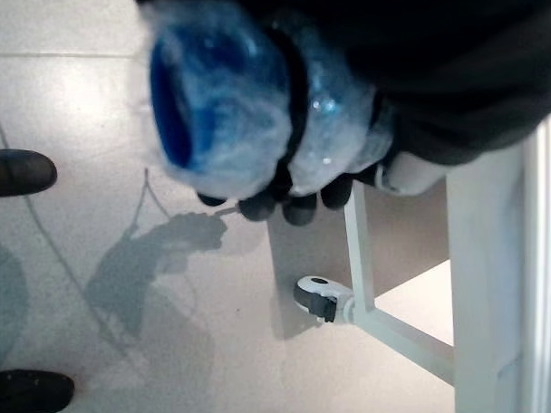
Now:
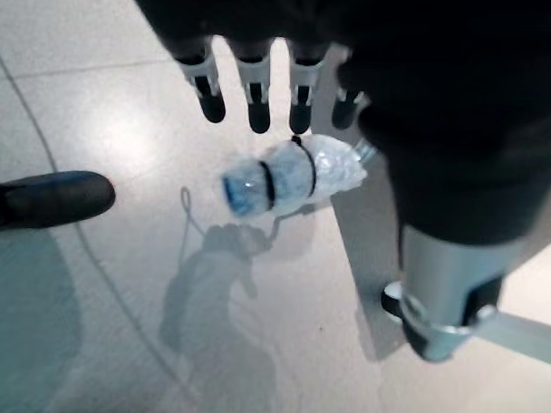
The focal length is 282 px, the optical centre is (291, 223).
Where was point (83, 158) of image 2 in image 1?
[30, 139]
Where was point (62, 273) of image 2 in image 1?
out of view
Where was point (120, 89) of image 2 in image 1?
[72, 77]
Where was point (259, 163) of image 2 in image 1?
moved
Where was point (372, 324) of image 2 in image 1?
[283, 309]
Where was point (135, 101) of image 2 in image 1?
[86, 91]
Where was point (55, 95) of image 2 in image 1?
[8, 76]
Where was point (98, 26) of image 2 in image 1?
[57, 16]
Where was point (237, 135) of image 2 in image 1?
hidden
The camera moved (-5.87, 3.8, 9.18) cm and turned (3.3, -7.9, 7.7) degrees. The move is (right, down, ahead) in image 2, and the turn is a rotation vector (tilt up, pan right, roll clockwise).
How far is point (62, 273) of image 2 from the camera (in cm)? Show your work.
Match in image 1: out of view, so can't triangulate
Depth ≈ 38.7 cm
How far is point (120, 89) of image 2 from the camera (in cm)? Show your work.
Match in image 1: (72, 77)
Lens distortion: small
Corrected for the turn = (72, 77) rotated by (-3.3, 7.9, -7.7) degrees = (119, 134)
Disparity in y = 134 - 89 = 45 px
Pixels from centre = 134 - 223 = -89 px
Depth = (focal length · move down - pixels from centre · move ahead) / disparity = (282 · 3.8 - (-89) · 9.18) / 45 = (1071.6 - (-817.02)) / 45 = 1888.62 / 45 = 42.0 cm
